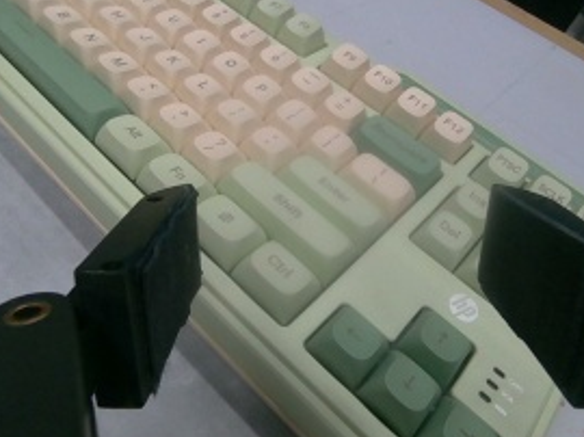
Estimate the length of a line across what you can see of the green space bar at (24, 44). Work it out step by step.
Physical size: about 1.7 cm
Opposite edges: (10, 60), (40, 29)
Size in the image = sqrt((40 - 10)^2 + (60 - 29)^2) = 43 px
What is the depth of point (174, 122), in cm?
16.8
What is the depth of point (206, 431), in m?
0.133
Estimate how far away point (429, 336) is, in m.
0.136
